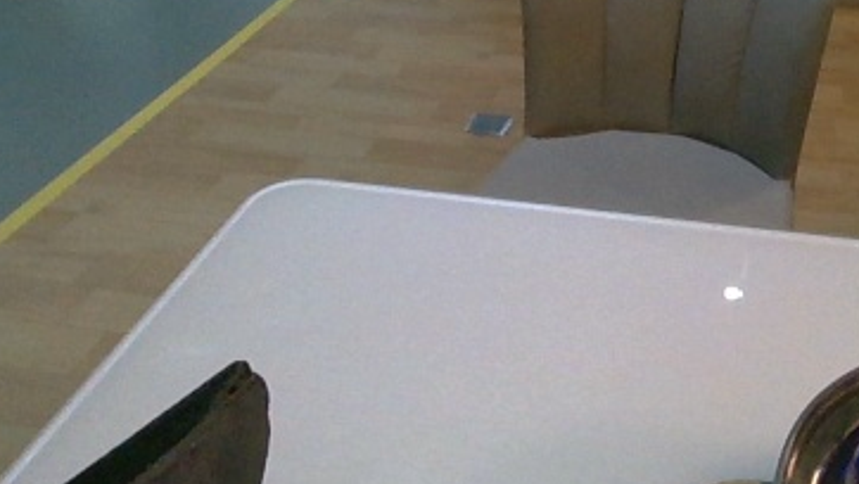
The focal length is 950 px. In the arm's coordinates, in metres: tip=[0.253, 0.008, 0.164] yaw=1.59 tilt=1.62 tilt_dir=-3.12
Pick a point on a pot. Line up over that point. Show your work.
Pot: at (855, 454)
Going straight down, the gripper lands: below the picture
Gap right in the picture ≈ 0.124 m
Gap up in the picture ≈ 0.236 m
Picture right, in the arm's axes = (cos(yaw), sin(yaw)) = (cos(1.59), sin(1.59)) = (-0.019, 1.000)
Picture up, in the arm's axes = (-sin(yaw), cos(yaw)) = (-1.000, -0.019)
Move = gap right × picture right + gap up × picture up = 0.124 × (-0.019, 1.000) + 0.236 × (-1.000, -0.019) = (-0.238, 0.120) m
New position = tip + move = (0.253, 0.008) + (-0.238, 0.120) = (0.015, 0.128) m
Distance to move = √((-0.238)² + 0.120²) = 0.267 m
Lined up to begin with (within 0.02 m)? 0.267 ≥ 0.02, so no
